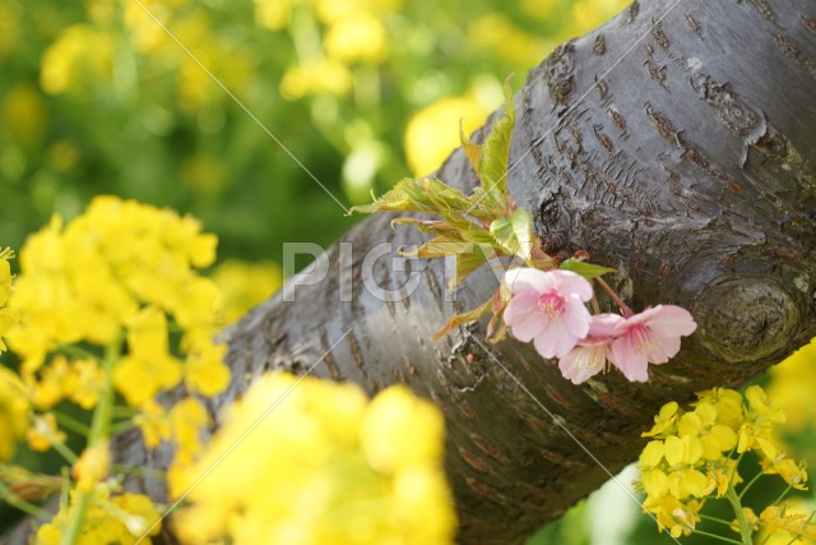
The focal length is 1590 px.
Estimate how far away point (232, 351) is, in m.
0.676
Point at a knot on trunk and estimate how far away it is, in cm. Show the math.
Position in the image: (746, 318)
Endpoints: (695, 318), (798, 318)
Span in the image = 798 − 695 = 103 px
Physical span ≈ 3.3 cm
Depth = focal length × physical span / span in the image = 1590 × 3.3 / 103 = 50.9 cm
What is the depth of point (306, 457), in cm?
46.3
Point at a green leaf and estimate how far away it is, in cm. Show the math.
Position in the image: (499, 152)
Endpoints: (494, 199), (509, 78)
Span in the image = √((509 − 494)² + (199 − 78)²) = 122 px
Physical span ≈ 3.9 cm
Depth = focal length × physical span / span in the image = 1590 × 3.9 / 122 = 50.8 cm
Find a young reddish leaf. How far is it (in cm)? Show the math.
Position in the image: (464, 318)
Endpoints: (434, 336), (492, 303)
Span in the image = √((492 − 434)² + (336 − 303)²) = 67 px
Physical span ≈ 2.2 cm
Depth = focal length × physical span / span in the image = 1590 × 2.2 / 67 = 52.2 cm
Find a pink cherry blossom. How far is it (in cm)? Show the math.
Position in the image: (547, 309)
Endpoints: (513, 269), (576, 342)
Span in the image = √((576 − 513)² + (342 − 269)²) = 96 px
Physical span ≈ 3.0 cm
Depth = focal length × physical span / span in the image = 1590 × 3.0 / 96 = 49.7 cm
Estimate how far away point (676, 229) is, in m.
0.515
